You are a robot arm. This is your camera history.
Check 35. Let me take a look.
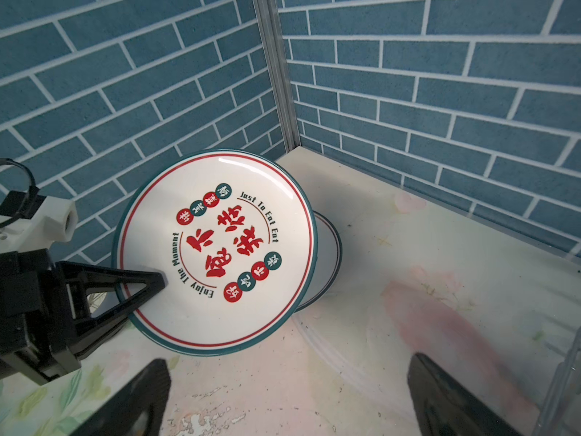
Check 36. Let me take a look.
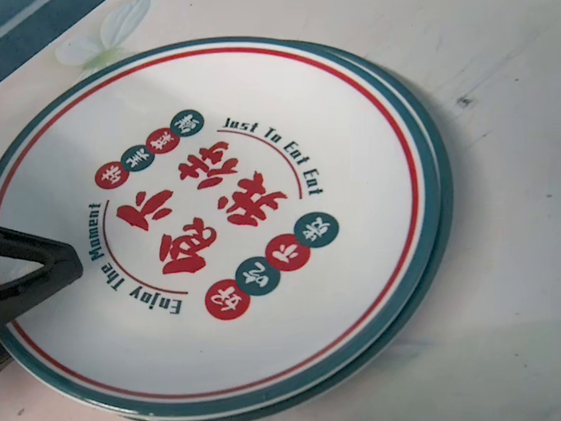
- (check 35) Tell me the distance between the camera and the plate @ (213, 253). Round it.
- 0.25 metres
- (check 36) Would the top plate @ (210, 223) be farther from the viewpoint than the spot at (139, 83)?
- No
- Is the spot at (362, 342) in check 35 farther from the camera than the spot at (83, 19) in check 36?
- No
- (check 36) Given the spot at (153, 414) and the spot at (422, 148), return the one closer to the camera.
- The spot at (153, 414)
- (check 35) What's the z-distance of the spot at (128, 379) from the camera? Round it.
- 0.32 metres
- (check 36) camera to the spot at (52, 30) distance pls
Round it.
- 0.42 metres
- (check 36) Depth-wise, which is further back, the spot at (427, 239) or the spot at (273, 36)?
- The spot at (273, 36)
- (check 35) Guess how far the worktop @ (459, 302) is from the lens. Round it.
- 0.31 metres
